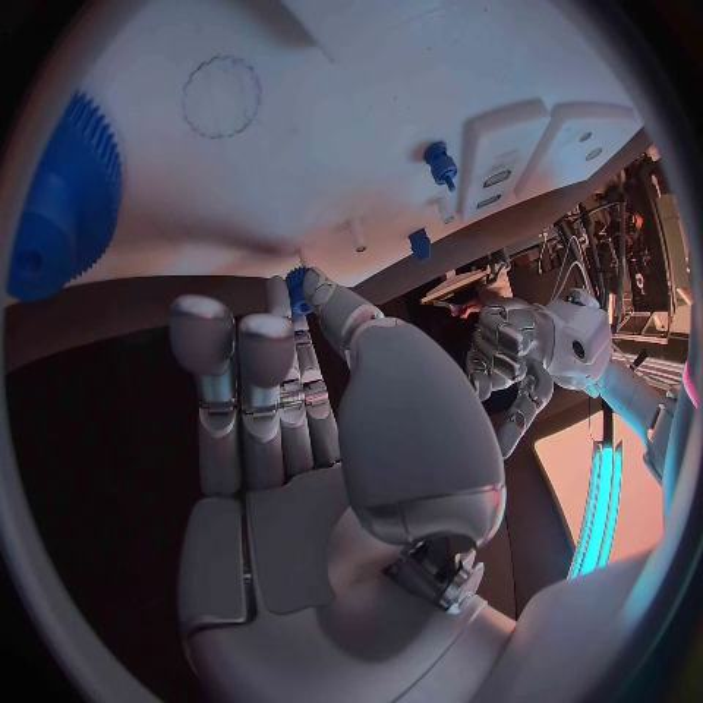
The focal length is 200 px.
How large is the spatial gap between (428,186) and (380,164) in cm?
5.3

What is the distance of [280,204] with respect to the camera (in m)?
0.088

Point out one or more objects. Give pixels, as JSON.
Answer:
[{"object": "blue gear", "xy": [66, 198]}]

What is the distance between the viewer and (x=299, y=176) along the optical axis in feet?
0.251

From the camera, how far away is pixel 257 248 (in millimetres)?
112

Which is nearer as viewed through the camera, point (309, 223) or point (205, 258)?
point (205, 258)

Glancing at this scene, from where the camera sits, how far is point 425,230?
0.183m

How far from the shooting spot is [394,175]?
0.097 metres

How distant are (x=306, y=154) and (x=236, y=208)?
0.124ft

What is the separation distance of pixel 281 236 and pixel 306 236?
0.063 feet

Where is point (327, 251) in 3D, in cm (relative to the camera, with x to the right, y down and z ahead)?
(-1.5, -6.8, 16.0)

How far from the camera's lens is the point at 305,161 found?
0.070 meters

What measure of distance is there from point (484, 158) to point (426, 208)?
6.6 cm

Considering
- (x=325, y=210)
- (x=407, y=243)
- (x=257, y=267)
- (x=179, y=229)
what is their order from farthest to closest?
(x=407, y=243)
(x=257, y=267)
(x=325, y=210)
(x=179, y=229)

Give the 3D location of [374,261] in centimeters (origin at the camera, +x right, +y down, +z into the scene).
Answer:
(3.5, -8.6, 22.6)

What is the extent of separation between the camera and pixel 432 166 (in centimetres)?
8.4

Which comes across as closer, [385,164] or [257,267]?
[385,164]

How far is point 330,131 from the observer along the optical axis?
6.0 centimetres
